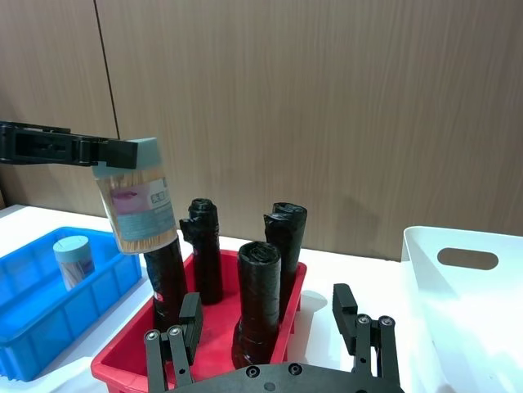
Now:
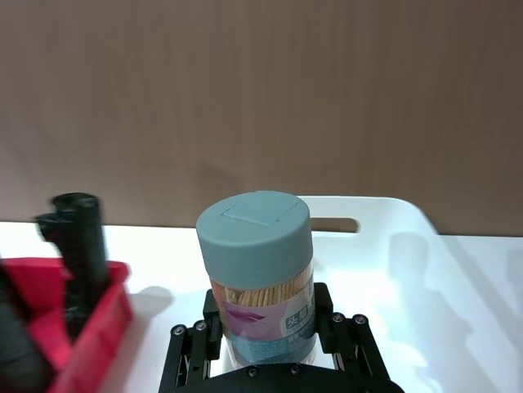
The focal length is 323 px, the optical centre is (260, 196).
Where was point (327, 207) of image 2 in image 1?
[470, 239]
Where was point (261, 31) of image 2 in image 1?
[420, 100]
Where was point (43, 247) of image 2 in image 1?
hidden
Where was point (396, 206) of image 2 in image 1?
out of view
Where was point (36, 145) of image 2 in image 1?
[223, 173]
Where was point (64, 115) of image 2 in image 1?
[251, 153]
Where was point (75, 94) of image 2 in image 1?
[264, 139]
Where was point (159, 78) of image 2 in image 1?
[332, 130]
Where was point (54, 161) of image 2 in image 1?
[232, 187]
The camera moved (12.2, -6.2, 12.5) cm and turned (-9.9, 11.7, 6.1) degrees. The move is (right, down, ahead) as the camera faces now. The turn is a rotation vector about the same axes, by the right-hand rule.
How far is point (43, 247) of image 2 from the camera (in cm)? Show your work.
In image 1: hidden, so can't triangulate
Estimated depth ≈ 49.8 cm
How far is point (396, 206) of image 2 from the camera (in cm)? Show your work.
In image 1: out of view, so can't triangulate
Estimated depth ≈ 36.9 cm
